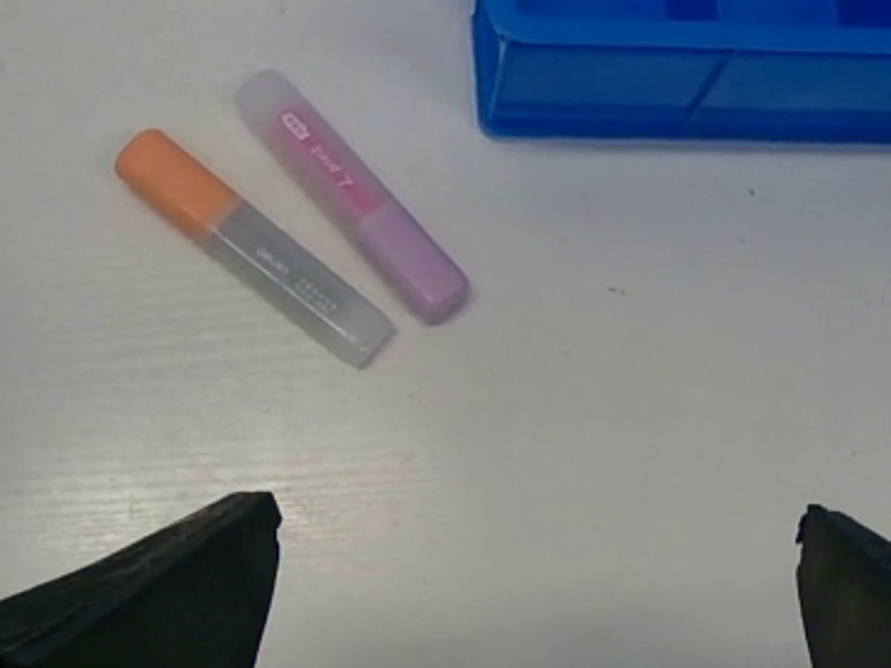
width of the pink marker near (427, 277)?
[A] 0.9 inches [B] 1.9 inches [C] 9.2 inches [D] 4.2 inches
A
width of the orange marker near (155, 167)?
0.9 inches
Let me know the depth of the orange marker near (155, 167).
[A] 13.9 inches [B] 23.4 inches
A
Measure the pink marker near (427, 277) for me, longest side.
[A] 16.2 inches [B] 4.7 inches [C] 2.6 inches [D] 8.8 inches
B
Determine the length of the orange marker near (155, 167).
[A] 4.6 inches [B] 0.6 inches [C] 1.2 inches [D] 2.3 inches
A
